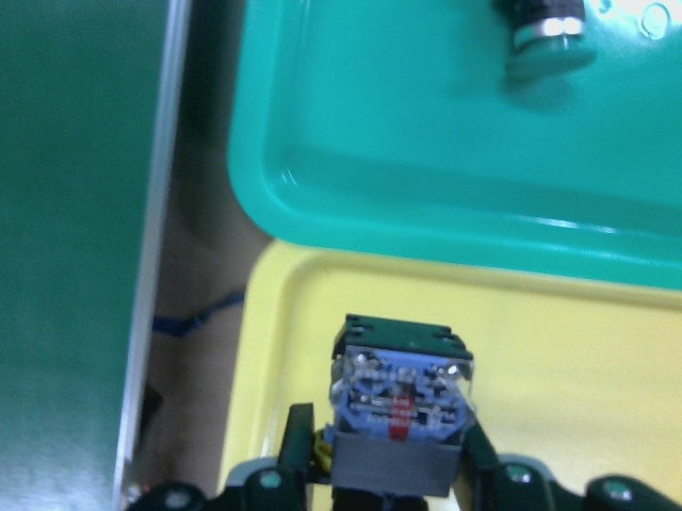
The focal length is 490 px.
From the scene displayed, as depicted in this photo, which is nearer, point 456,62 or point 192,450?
point 456,62

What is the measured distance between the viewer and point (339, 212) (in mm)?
221

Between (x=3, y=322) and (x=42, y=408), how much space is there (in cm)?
3.3

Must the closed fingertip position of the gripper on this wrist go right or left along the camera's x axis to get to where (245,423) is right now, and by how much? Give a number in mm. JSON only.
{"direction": "left", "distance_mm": 58}

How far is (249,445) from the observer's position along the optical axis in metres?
0.231

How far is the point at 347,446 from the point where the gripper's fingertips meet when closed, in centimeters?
4.0

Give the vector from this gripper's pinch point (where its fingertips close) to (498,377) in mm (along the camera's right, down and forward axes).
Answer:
(72, 9, 110)

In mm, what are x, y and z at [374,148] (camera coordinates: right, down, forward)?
(13, -49, 234)

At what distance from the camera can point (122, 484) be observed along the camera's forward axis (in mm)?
178

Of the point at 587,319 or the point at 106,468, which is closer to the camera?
the point at 106,468

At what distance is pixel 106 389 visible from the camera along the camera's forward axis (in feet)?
0.556

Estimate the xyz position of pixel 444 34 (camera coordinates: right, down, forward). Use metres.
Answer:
(0.045, -0.101, 0.228)

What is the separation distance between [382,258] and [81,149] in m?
0.128

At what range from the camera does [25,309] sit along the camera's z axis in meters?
0.160

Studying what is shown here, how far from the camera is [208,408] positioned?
253mm

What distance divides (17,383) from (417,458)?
0.135 meters

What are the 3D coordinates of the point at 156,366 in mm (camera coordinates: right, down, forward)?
(-95, 57, 245)

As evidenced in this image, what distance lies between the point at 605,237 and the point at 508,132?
0.239 feet

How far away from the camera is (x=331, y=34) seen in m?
0.221

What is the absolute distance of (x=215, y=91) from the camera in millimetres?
221

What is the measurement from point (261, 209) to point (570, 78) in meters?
0.164

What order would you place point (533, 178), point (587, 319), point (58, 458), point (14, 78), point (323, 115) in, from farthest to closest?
point (587, 319) → point (533, 178) → point (323, 115) → point (58, 458) → point (14, 78)

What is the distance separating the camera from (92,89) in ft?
0.492

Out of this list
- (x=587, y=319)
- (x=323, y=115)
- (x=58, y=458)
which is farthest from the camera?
(x=587, y=319)

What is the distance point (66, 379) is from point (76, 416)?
1.4 centimetres

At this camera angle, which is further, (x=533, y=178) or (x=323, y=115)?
(x=533, y=178)

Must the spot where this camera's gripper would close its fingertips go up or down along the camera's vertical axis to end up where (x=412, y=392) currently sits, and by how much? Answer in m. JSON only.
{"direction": "up", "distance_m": 0.025}
